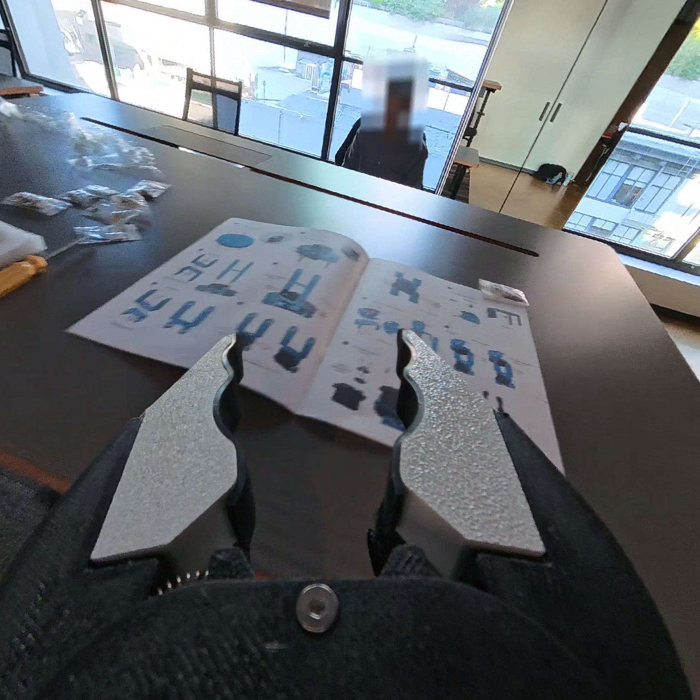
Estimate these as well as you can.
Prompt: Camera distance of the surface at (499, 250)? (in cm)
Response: 59.8 centimeters.

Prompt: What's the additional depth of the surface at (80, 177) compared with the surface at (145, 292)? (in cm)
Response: 15.9 centimeters.

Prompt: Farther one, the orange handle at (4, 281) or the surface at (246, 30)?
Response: The surface at (246, 30).

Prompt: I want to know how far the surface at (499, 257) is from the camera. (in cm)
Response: 57.5 centimeters.

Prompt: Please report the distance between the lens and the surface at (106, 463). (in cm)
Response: 7.3 centimeters.

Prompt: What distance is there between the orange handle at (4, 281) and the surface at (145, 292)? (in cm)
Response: 11.0 centimeters.

